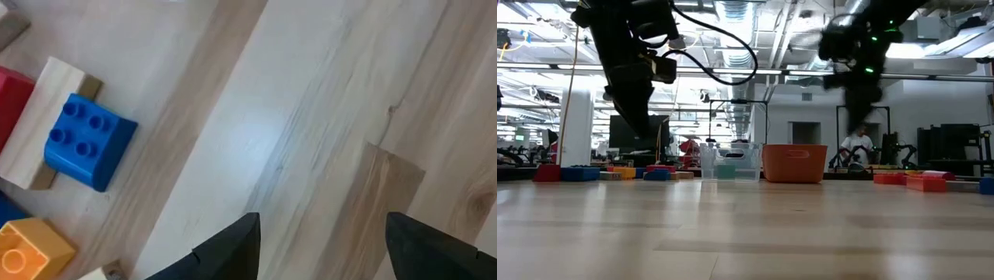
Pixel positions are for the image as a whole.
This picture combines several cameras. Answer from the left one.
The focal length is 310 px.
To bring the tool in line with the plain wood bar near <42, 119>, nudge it left.
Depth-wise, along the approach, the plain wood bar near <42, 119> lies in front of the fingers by 7.8 centimeters.
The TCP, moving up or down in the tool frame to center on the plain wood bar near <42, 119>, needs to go 2.5 centimeters up.
